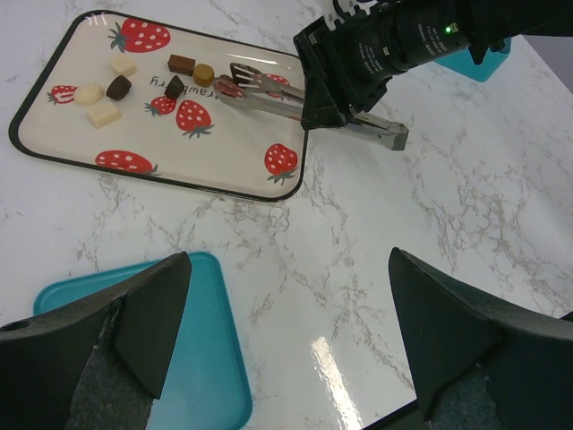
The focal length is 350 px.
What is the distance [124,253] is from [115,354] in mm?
331

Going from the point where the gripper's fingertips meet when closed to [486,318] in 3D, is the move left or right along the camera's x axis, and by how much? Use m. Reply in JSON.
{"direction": "right", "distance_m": 0.044}

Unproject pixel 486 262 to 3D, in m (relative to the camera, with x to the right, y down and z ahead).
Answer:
(0.267, 0.063, 0.476)

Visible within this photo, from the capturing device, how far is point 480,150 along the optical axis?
0.563 meters

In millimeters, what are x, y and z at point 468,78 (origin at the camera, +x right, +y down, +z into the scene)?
(325, -252, 636)

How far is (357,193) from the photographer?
481mm

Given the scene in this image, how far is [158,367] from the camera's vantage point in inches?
4.51

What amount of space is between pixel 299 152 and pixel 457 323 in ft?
1.360

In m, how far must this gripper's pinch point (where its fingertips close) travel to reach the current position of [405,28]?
0.236

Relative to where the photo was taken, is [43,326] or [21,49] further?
[21,49]

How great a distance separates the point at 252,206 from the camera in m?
0.442

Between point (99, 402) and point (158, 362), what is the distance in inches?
1.35

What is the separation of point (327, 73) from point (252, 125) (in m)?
0.174

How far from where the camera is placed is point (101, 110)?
0.443 m

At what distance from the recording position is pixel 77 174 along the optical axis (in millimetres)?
415

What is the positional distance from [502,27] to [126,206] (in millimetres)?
398

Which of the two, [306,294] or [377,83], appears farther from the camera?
[306,294]

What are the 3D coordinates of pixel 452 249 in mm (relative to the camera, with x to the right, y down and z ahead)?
(219, 45, 473)

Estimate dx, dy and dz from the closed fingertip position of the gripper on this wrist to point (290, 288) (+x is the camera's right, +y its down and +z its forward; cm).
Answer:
(0.1, 6.6, 25.8)

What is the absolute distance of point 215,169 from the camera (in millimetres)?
451

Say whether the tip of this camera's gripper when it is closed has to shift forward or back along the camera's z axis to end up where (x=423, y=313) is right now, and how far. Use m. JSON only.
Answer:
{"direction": "back", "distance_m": 0.039}

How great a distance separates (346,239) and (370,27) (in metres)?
0.242

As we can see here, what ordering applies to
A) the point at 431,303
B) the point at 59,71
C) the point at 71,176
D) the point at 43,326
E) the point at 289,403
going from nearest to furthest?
1. the point at 43,326
2. the point at 431,303
3. the point at 289,403
4. the point at 71,176
5. the point at 59,71

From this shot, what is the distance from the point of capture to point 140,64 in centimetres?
49.9

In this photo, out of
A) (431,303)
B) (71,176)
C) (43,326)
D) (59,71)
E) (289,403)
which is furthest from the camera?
(59,71)

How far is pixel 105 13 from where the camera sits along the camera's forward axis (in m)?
0.517

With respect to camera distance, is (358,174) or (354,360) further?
(358,174)
